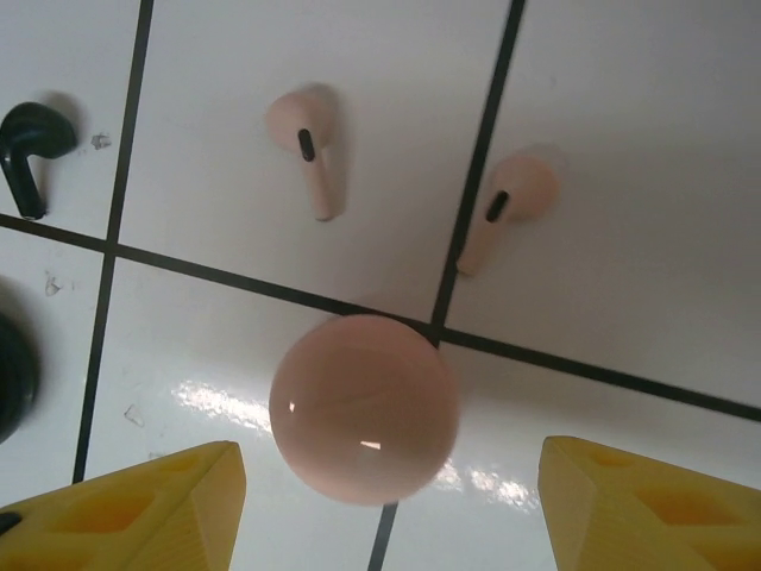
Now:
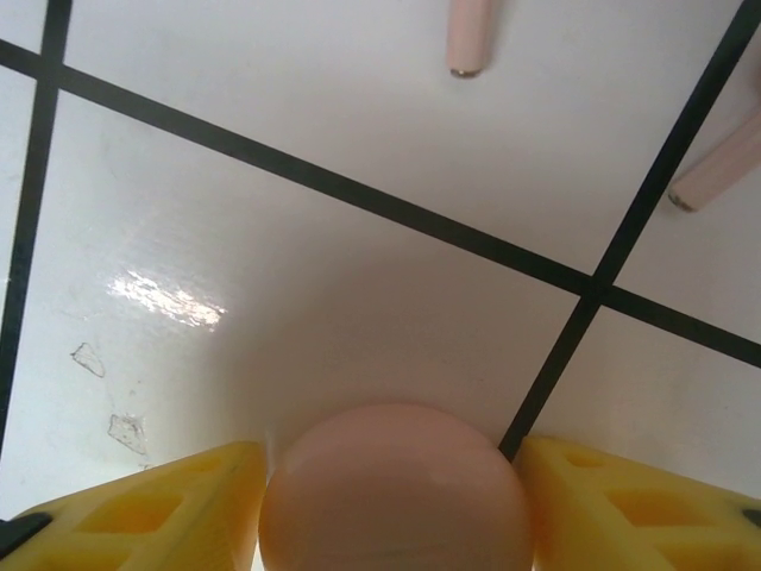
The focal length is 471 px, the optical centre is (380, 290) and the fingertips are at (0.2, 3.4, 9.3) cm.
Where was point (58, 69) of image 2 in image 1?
[115, 246]
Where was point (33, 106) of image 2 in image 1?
[102, 268]
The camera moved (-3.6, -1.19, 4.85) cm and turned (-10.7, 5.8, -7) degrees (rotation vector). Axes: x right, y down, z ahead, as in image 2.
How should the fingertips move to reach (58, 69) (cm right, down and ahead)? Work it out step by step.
Same point in image 1: (115, 246)
Lens distortion: small
Corrected for the turn = (115, 246) rotated by (10.7, -5.8, 7) degrees = (48, 109)
Shift in y = 109 - 69 = 40 px
Pixels from centre = 109 - 290 = -181 px
Depth = (focal length * move down - pixels from centre * move ahead) / shift = (471 * (-1.19) - (-181) * 4.85) / 40 = (-560.49 - (-877.85)) / 40 = 317.36 / 40 = 7.9 cm
Right of the camera = (x - centre x) * depth / focal length = (58 - 380) * 7.9 / 471 = -5.4 cm
Down from the camera = (y - centre y) * depth / focal length = (69 - 290) * 7.9 / 471 = -3.7 cm
Offset = (right, down, depth) - fingertips = (-5.4, -3.7, 7.9) - (0.2, 3.4, 9.3) = (-5.6, -7.1, -1.4) cm
Between the fingers? no
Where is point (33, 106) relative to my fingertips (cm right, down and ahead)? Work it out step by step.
Same point in image 1: (102, 268)
Lens distortion: small
Corrected for the turn = (102, 268) rotated by (10.7, -5.8, 7) degrees = (33, 132)
Shift in y = 132 - 106 = 26 px
Pixels from centre = 132 - 290 = -158 px
Depth = (focal length * move down - pixels from centre * move ahead) / shift = (471 * (-1.19) - (-158) * 4.85) / 26 = (-560.49 - (-766.3)) / 26 = 205.81 / 26 = 7.9 cm
Right of the camera = (x - centre x) * depth / focal length = (33 - 380) * 7.9 / 471 = -5.8 cm
Down from the camera = (y - centre y) * depth / focal length = (106 - 290) * 7.9 / 471 = -3.1 cm
Offset = (right, down, depth) - fingertips = (-5.8, -3.1, 7.9) - (0.2, 3.4, 9.3) = (-6.0, -6.5, -1.4) cm
Between the fingers? no
